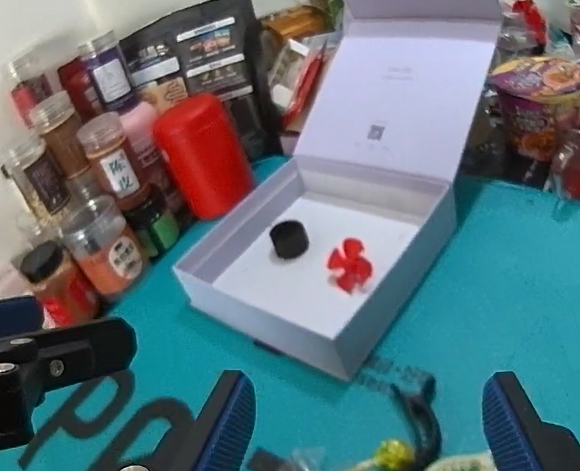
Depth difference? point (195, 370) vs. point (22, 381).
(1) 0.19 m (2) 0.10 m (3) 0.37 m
3
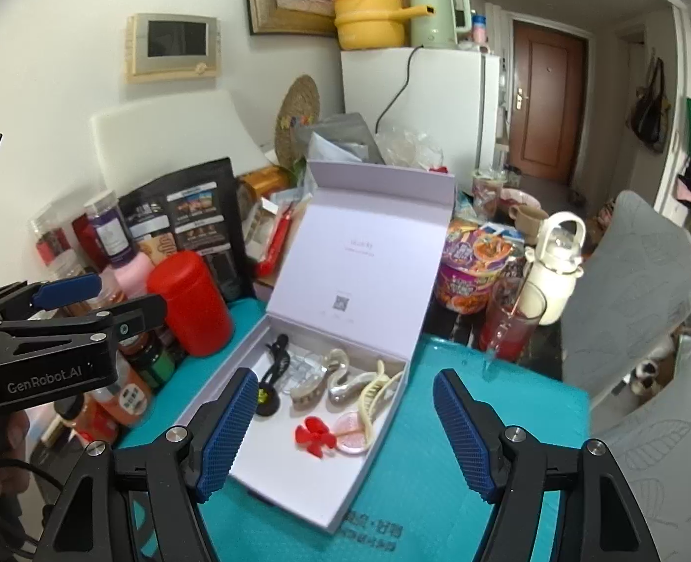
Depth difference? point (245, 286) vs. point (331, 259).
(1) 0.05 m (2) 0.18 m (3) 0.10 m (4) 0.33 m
3
